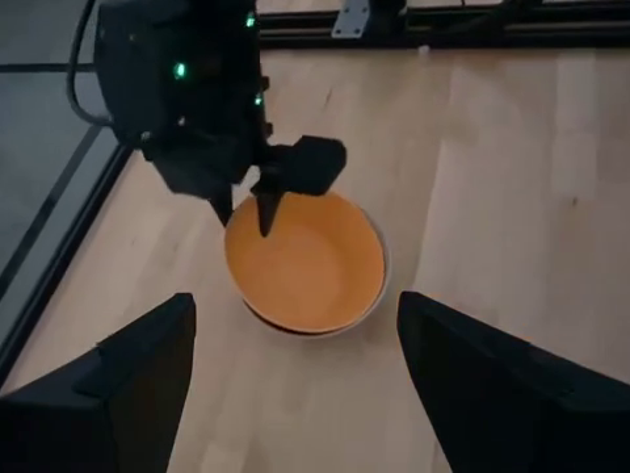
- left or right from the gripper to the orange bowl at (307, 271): Right.
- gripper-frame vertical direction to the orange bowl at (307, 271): Down.
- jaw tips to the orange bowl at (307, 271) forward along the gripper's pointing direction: 13.2 inches.
